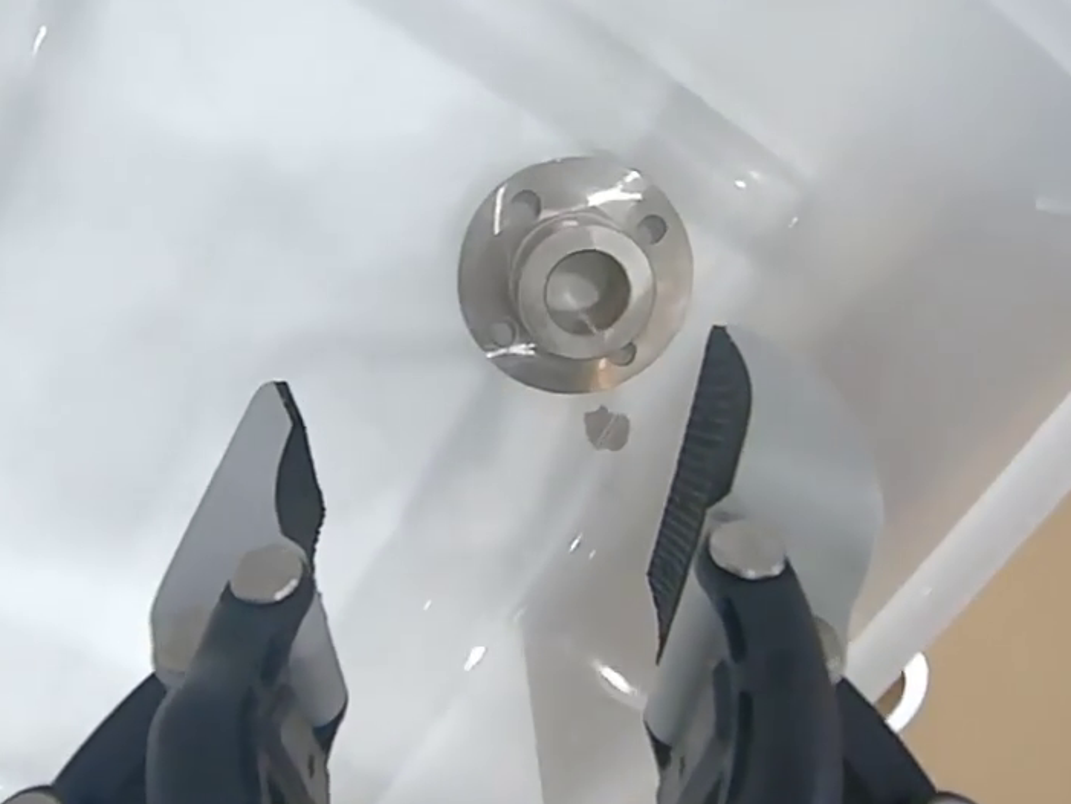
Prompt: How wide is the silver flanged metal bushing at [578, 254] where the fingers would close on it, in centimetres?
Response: 5.8

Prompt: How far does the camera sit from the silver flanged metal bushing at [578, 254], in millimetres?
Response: 174

